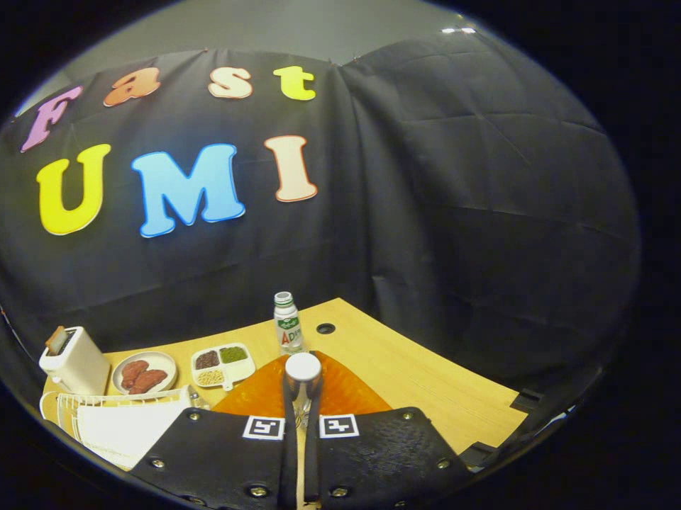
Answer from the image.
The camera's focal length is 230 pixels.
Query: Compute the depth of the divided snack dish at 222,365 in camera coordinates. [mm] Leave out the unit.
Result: 434
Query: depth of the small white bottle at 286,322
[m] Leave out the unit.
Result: 0.442
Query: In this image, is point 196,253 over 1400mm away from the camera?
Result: no
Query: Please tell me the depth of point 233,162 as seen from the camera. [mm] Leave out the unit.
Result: 685
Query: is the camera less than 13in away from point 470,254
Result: no
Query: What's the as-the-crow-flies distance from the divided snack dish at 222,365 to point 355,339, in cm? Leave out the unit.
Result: 34.1
